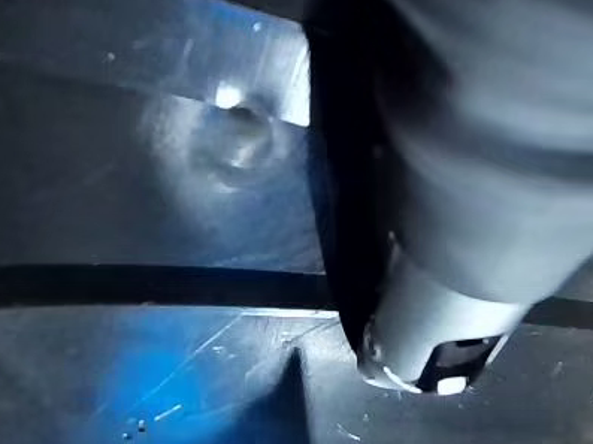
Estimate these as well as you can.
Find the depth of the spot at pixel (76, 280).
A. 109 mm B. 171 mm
B
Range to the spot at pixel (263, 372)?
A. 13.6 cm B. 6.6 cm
A
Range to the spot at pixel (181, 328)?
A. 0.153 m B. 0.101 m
A
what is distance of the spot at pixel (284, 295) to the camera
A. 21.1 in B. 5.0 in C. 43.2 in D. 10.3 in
B
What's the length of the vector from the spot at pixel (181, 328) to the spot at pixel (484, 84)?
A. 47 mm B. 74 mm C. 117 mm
C
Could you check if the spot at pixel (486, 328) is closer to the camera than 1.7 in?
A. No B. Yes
A
